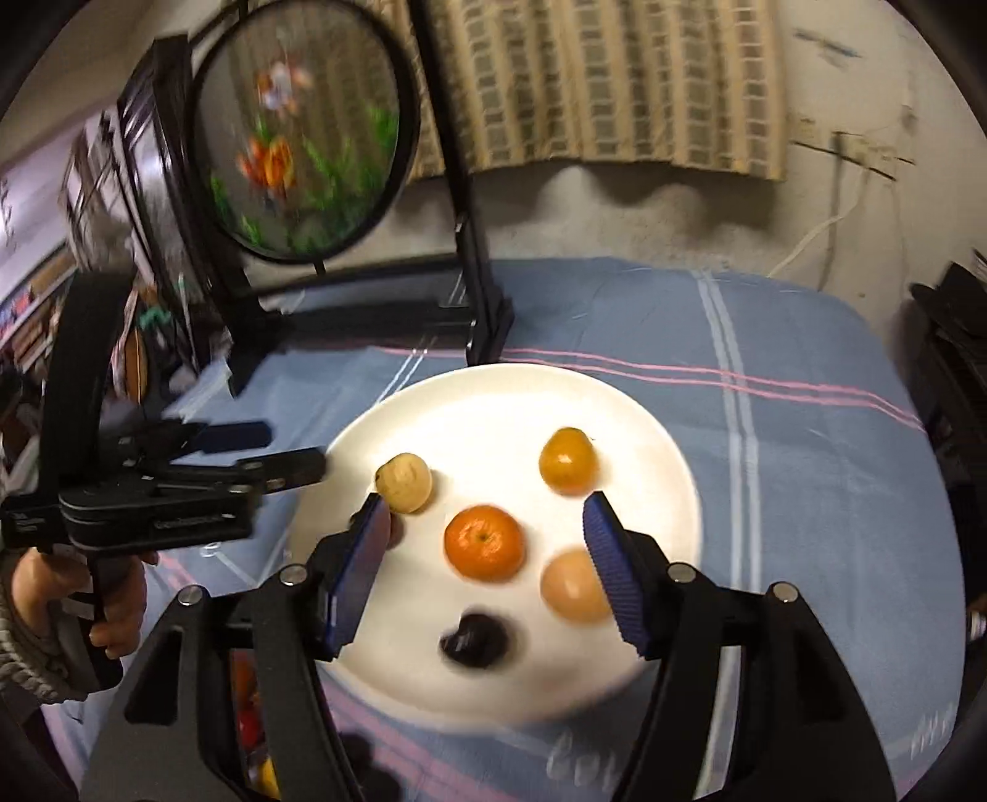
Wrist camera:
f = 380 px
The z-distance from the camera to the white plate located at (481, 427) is 29cm.
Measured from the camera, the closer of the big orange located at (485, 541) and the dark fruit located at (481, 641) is the dark fruit.
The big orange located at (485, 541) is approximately 4cm in width.
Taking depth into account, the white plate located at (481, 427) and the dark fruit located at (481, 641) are 16cm apart.
